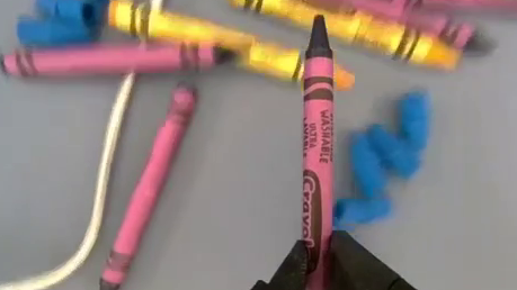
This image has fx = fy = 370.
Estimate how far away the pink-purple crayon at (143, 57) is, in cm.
13.3
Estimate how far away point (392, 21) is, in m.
0.138
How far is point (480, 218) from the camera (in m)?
0.150
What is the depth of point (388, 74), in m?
0.145
